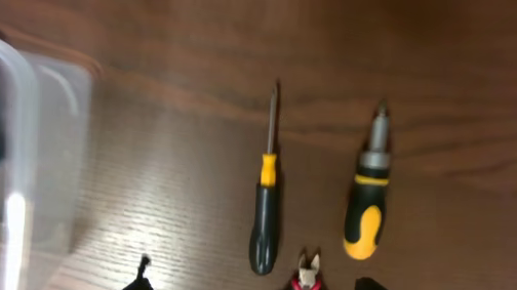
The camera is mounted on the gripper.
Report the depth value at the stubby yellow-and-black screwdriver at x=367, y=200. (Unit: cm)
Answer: approx. 24.8 centimetres
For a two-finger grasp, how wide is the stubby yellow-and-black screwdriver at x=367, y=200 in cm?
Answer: approx. 2.4 centimetres
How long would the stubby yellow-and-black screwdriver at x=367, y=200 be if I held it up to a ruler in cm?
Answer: approx. 12.3 centimetres
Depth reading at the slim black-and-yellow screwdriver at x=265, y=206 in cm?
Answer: approx. 25.7 centimetres
